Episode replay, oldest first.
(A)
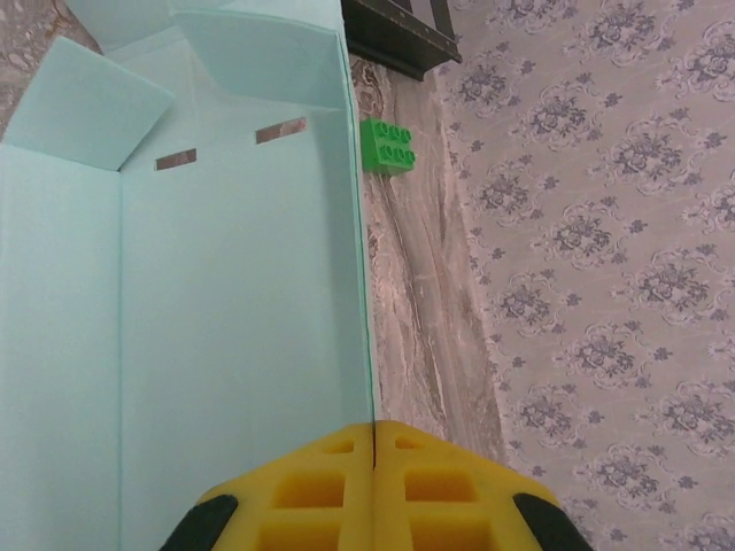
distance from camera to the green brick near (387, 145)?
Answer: 0.306 m.
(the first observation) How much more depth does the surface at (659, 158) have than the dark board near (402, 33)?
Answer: 0.055 m.
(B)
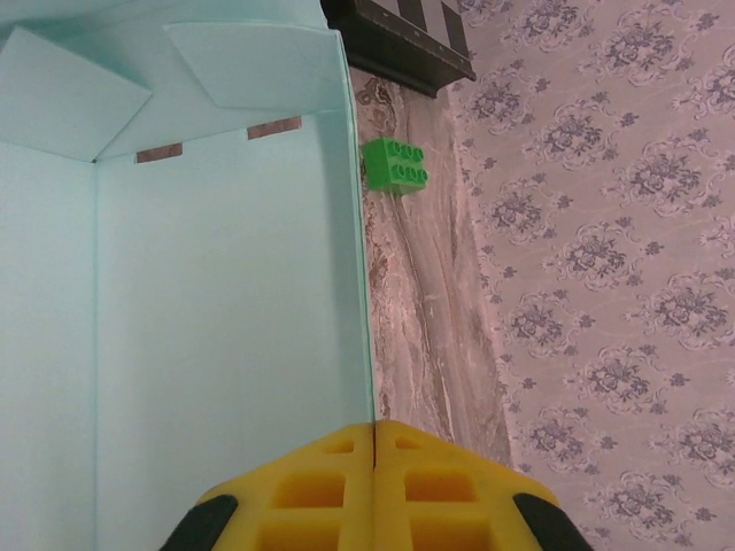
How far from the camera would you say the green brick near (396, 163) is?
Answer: 0.306 m.
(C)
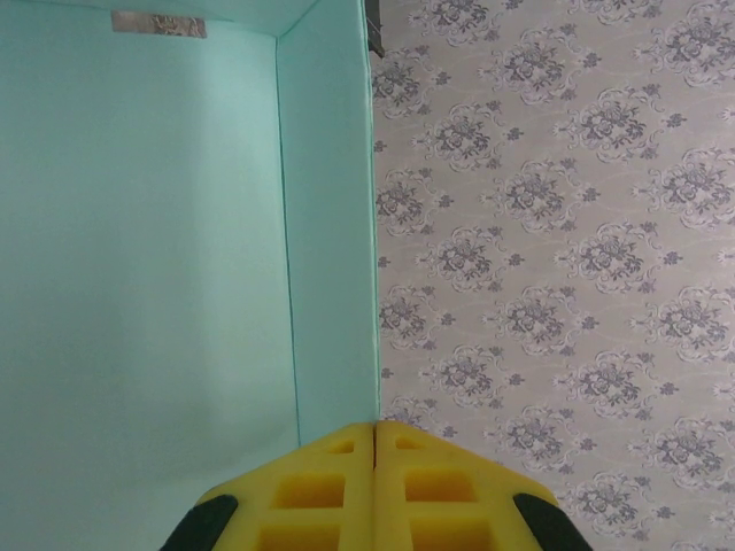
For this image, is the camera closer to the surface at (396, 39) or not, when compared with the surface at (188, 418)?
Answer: Nope.
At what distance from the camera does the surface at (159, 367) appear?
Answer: 0.108 m.
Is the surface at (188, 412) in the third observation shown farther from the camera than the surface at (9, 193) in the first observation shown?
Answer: Nope.
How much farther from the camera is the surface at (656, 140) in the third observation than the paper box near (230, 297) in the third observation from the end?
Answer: 0.224 m.
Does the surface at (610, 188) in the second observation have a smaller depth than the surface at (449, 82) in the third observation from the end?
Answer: Yep.
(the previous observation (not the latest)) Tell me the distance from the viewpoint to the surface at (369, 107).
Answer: 0.326 m.
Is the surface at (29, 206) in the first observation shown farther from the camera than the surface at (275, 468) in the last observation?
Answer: Yep.
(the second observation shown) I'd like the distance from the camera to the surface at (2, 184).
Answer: 0.134 m.
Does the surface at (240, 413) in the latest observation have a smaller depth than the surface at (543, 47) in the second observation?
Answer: Yep.
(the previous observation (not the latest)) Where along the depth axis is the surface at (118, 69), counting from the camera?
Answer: 0.123 m.
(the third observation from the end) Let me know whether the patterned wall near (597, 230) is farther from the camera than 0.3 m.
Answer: Yep.
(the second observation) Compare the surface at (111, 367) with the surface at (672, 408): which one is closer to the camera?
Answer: The surface at (111, 367).
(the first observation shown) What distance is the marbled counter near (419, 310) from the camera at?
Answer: 0.351 m.
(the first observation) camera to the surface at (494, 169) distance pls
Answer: 0.461 m.
